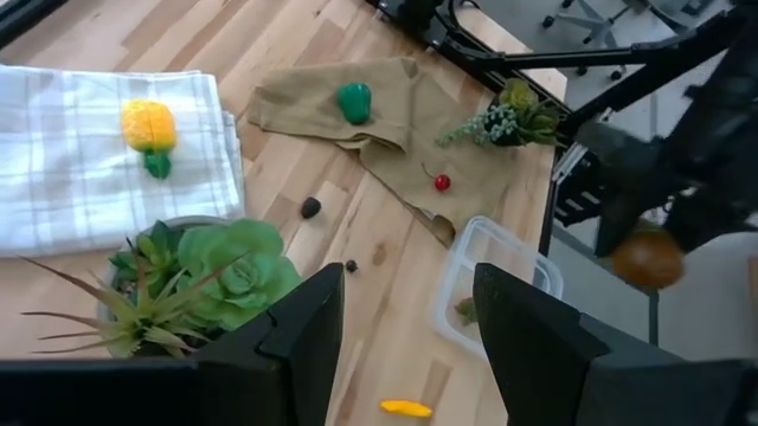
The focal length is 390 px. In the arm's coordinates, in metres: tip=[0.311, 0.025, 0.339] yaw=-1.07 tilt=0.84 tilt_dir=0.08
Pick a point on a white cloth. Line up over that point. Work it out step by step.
White cloth: at (83, 197)
Spot straight below the gripper: (255, 351)
Offset right in the picture ≈ -0.183 m
Offset up in the picture ≈ 0.137 m
Picture right, in the arm's axes = (cos(yaw), sin(yaw)) = (cos(-1.07), sin(-1.07)) = (0.480, -0.877)
Picture up, in the arm's axes = (-sin(yaw), cos(yaw)) = (0.877, 0.480)
Move = offset right × picture right + offset up × picture up = -0.183 × (0.480, -0.877) + 0.137 × (0.877, 0.480) = (0.032, 0.226) m
Goal = tip + move = (0.311, 0.025) + (0.032, 0.226) = (0.343, 0.251) m
Length of the move = √(0.032² + 0.226²) = 0.228 m
Lined up to begin with (within 0.02 m)? 0.228 ≥ 0.02, so no
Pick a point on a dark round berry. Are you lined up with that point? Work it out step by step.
Dark round berry: at (312, 205)
Spot straight below the gripper: (255, 351)
Offset right in the picture ≈ 0.044 m
Offset up in the picture ≈ 0.171 m
Picture right, in the arm's axes = (cos(yaw), sin(yaw)) = (cos(-1.07), sin(-1.07)) = (0.480, -0.877)
Picture up, in the arm's axes = (-sin(yaw), cos(yaw)) = (0.877, 0.480)
Move = offset right × picture right + offset up × picture up = 0.044 × (0.480, -0.877) + 0.171 × (0.877, 0.480) = (0.171, 0.043) m
Goal = tip + move = (0.311, 0.025) + (0.171, 0.043) = (0.482, 0.068) m
Length of the move = √(0.171² + 0.043²) = 0.176 m
Lined up (within 0.02 m)? 0.176 ≥ 0.02, so no
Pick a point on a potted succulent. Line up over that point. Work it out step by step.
Potted succulent: at (201, 273)
Spot straight below the gripper: (255, 351)
Offset right in the picture ≈ -0.062 m
Offset up in the picture ≈ 0.042 m
Picture right, in the arm's axes = (cos(yaw), sin(yaw)) = (cos(-1.07), sin(-1.07)) = (0.480, -0.877)
Picture up, in the arm's axes = (-sin(yaw), cos(yaw)) = (0.877, 0.480)
Move = offset right × picture right + offset up × picture up = -0.062 × (0.480, -0.877) + 0.042 × (0.877, 0.480) = (0.007, 0.075) m
Goal = tip + move = (0.311, 0.025) + (0.007, 0.075) = (0.318, 0.100) m
Length of the move = √(0.007² + 0.075²) = 0.075 m
Lined up to begin with (within 0.02 m)? 0.075 ≥ 0.02, so no
